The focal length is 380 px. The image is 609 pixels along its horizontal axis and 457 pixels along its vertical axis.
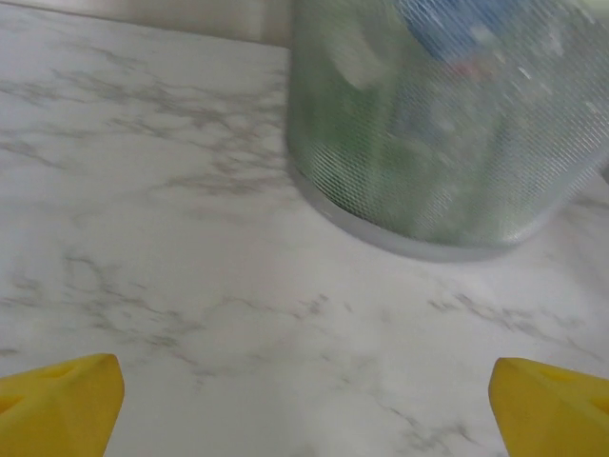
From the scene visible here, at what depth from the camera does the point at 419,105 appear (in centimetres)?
17.5

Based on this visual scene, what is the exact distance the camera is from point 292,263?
0.745ft

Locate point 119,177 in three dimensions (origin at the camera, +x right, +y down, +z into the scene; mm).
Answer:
(-127, -37, 256)

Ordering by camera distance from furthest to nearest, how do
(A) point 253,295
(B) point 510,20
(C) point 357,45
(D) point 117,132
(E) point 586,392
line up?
(D) point 117,132 → (A) point 253,295 → (C) point 357,45 → (B) point 510,20 → (E) point 586,392

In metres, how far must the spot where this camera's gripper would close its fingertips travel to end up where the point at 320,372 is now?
0.097

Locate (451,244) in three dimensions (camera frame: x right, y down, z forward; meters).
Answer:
(0.092, 0.008, 0.234)

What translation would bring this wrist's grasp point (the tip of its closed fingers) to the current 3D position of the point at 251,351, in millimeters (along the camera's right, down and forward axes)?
(-27, 24, 93)

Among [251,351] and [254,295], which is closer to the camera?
[251,351]

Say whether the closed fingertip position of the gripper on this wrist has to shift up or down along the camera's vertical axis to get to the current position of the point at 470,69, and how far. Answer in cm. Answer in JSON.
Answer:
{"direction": "up", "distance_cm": 10.3}

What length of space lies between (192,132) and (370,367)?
22.5cm

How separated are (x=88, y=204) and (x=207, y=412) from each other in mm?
153

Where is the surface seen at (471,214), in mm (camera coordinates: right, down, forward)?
(95, -10, 211)

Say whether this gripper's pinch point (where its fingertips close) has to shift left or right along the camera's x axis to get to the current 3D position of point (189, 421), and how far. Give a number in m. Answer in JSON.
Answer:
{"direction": "left", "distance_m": 0.050}

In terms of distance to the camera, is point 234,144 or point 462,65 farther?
point 234,144

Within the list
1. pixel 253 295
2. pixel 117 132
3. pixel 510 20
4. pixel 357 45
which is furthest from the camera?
pixel 117 132

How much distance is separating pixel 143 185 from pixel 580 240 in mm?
322

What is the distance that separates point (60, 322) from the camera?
182mm

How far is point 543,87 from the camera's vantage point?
14.9 centimetres

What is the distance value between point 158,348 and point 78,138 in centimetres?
18.7

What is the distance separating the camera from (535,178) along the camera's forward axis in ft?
0.630

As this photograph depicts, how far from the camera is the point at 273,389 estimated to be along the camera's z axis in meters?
0.175

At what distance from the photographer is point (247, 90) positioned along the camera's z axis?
36.1 centimetres

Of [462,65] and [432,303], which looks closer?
[462,65]

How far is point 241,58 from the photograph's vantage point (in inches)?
16.01

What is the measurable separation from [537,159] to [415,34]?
0.085 meters

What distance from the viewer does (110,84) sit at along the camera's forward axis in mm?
335

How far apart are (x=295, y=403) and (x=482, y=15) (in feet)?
0.583
